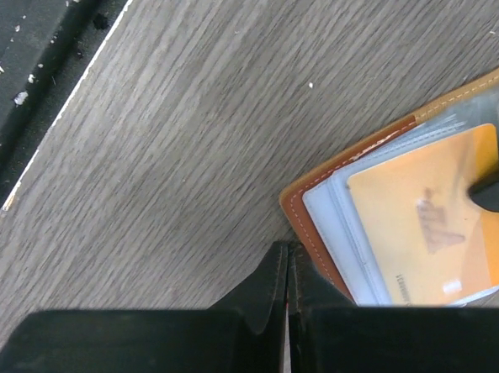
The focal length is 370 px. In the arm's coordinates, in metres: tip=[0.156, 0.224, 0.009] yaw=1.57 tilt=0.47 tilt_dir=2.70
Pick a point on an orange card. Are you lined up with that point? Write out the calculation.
Orange card: pixel (435, 235)
Spot straight below the gripper: (285, 247)
Error right in the picture: about 0.057 m
Error up in the picture: about 0.008 m
Picture right, in the arm's axes = (cos(yaw), sin(yaw)) = (cos(1.57), sin(1.57)) = (0.001, 1.000)
Picture up, in the arm's axes = (-sin(yaw), cos(yaw)) = (-1.000, 0.001)
Move = error right * picture right + error up * picture up = 0.057 * (0.001, 1.000) + 0.008 * (-1.000, 0.001) = (-0.008, 0.057) m
New position = tip + move = (0.156, 0.224) + (-0.008, 0.057) = (0.148, 0.281) m
Distance to move = sqrt((-0.008)^2 + 0.057^2) = 0.058 m
Lined up (within 0.02 m)? 0.058 >= 0.02, so no
